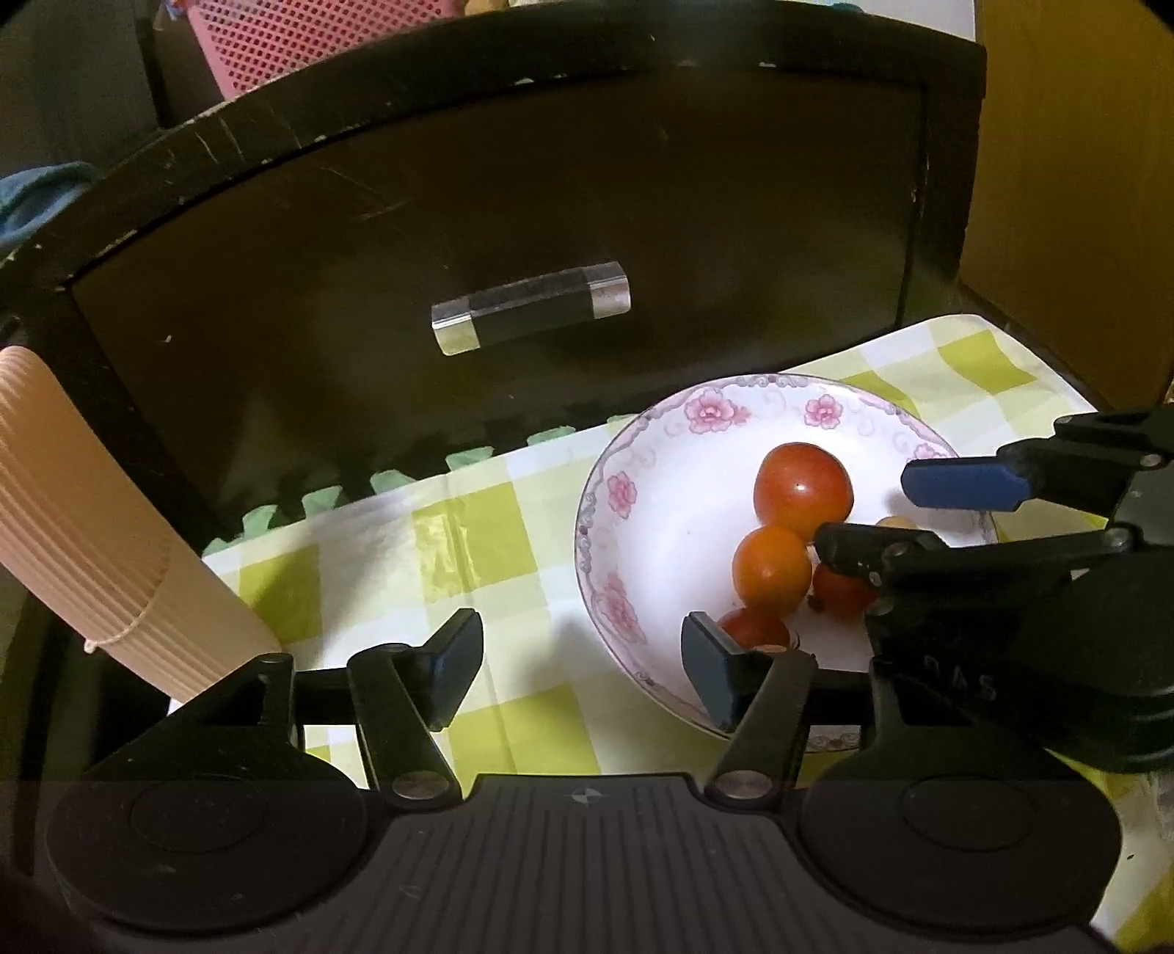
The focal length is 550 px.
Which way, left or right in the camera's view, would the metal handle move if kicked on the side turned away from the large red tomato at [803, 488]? right
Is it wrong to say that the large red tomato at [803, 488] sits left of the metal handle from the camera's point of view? yes
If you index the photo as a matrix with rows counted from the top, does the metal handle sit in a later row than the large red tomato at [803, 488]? no
